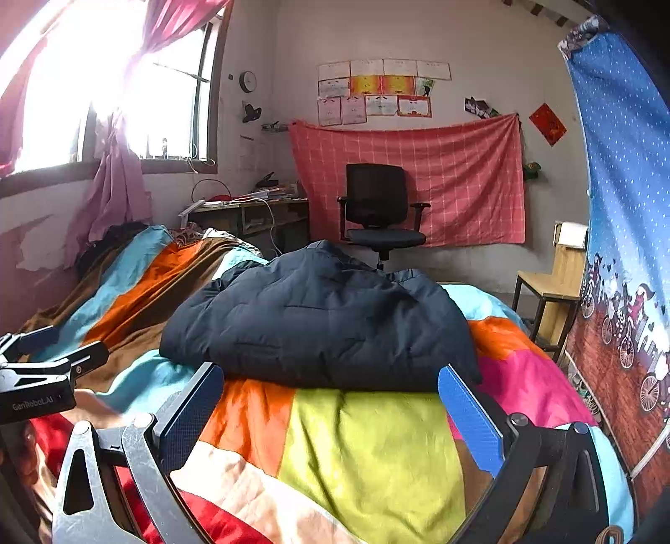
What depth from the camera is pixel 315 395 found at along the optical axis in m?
0.338

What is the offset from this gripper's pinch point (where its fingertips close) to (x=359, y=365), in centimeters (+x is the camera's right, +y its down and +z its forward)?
(3.2, 5.6, 18.2)

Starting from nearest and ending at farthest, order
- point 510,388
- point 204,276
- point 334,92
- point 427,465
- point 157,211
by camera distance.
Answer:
1. point 427,465
2. point 510,388
3. point 204,276
4. point 157,211
5. point 334,92

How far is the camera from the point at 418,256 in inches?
77.57

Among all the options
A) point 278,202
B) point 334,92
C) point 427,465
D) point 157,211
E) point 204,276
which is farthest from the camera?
point 334,92

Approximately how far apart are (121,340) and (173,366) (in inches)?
8.78

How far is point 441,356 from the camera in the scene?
12.03 inches

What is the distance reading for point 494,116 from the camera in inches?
54.43

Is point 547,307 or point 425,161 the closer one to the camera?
point 547,307

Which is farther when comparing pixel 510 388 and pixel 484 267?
pixel 484 267

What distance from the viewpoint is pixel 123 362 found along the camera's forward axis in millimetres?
340

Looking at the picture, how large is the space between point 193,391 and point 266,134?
2.221m

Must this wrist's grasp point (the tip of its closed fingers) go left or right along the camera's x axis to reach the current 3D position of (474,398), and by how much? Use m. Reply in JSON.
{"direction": "right", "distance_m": 0.051}

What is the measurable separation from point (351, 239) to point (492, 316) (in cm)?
107.4

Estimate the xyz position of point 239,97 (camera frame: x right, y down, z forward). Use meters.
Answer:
(-0.662, -1.378, 1.358)

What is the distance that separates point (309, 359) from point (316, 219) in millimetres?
1796

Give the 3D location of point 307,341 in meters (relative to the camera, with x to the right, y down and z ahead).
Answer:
(-0.032, 0.065, 0.326)

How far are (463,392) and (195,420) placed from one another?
0.340 feet

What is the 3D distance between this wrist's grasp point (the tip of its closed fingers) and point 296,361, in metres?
0.209

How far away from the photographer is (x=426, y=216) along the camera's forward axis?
1827 millimetres

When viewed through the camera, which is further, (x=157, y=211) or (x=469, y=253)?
(x=469, y=253)

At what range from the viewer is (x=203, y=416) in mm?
85

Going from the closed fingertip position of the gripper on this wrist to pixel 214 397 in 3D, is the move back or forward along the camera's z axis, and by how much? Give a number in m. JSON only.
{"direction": "back", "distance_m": 0.032}

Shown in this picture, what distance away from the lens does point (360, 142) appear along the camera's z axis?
173.0 cm

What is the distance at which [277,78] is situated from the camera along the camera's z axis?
1.691 m

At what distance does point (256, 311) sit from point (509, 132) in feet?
7.313

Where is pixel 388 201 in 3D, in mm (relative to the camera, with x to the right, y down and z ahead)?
(396, -635, 1721)
